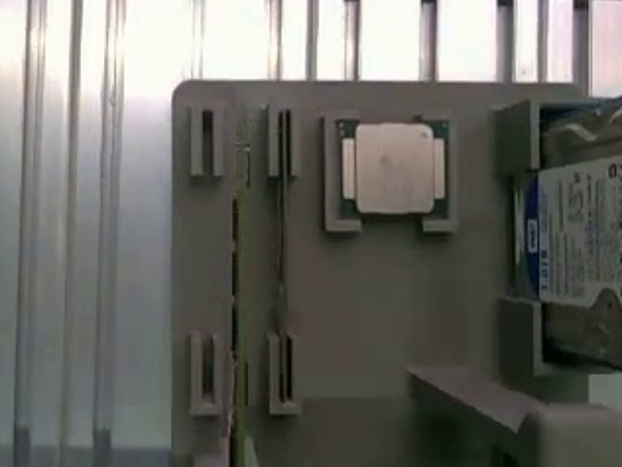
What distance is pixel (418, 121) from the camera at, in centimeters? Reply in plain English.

Seen from the camera, pixel (418, 121) lies at a depth of 38.7 centimeters.

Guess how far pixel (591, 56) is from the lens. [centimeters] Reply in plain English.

In this image, the depth of pixel (591, 56) is roughly 42.0 centimeters.

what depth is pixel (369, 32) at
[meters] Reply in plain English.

In camera coordinates, pixel (369, 32) has a depth of 0.400 meters.

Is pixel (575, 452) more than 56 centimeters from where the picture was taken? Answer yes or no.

No.

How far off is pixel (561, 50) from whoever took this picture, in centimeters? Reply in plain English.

Measured from the camera, pixel (561, 50) is 41.8 centimeters away.

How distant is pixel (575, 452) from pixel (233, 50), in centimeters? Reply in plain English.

Between pixel (233, 50) and pixel (575, 452), the distance is 24.0 centimeters.

